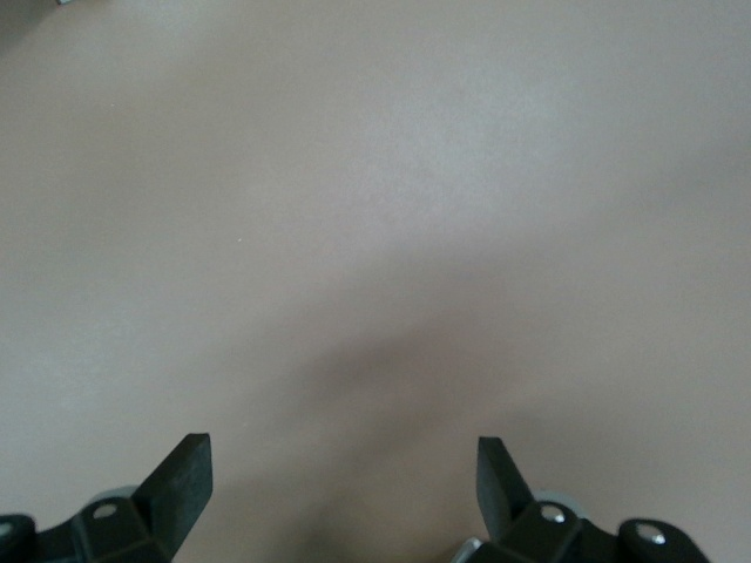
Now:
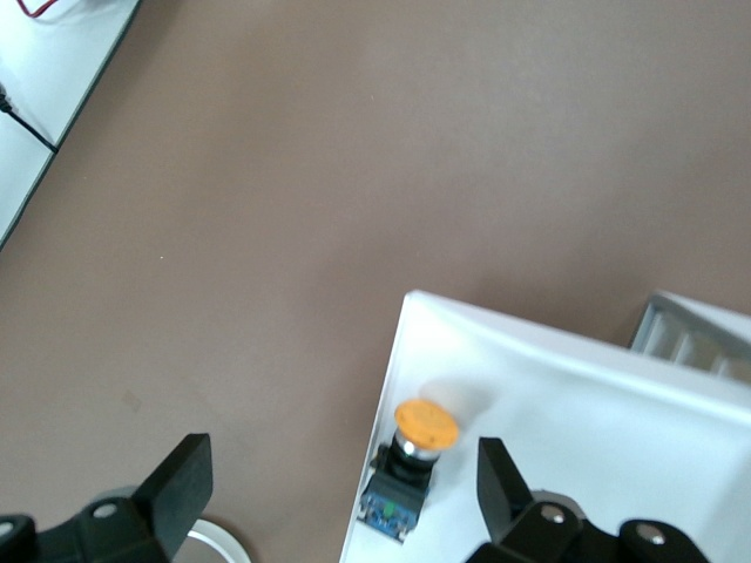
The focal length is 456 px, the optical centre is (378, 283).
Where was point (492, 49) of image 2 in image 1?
[385, 245]
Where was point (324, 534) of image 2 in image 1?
out of view
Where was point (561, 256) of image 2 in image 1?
[395, 479]
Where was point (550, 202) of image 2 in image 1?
[400, 423]
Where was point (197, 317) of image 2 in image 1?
out of view
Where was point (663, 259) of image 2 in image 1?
hidden
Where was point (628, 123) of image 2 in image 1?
[497, 373]
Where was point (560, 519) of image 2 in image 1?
on the gripper
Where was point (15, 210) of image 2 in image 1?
out of view
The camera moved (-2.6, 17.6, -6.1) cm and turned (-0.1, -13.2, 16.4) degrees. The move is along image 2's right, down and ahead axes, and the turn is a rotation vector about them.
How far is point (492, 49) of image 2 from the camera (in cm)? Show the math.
Match in image 1: (385, 245)
Lens distortion: small
With the camera's turn undone = (385, 245) rotated by (0.1, 13.2, -16.4) degrees = (479, 227)
Disparity in y = 227 - 49 = 178 px
Pixels from centre = 227 - 283 = -56 px
Depth = (focal length · move down - pixels from centre · move ahead) / disparity = (456 · 17.6 - (-56) · (-6.1)) / 178 = (8025.6 - 341.6) / 178 = 7684 / 178 = 43.2 cm
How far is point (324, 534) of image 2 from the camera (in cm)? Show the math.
Match in image 1: out of view, so can't triangulate
Depth ≈ 58.3 cm
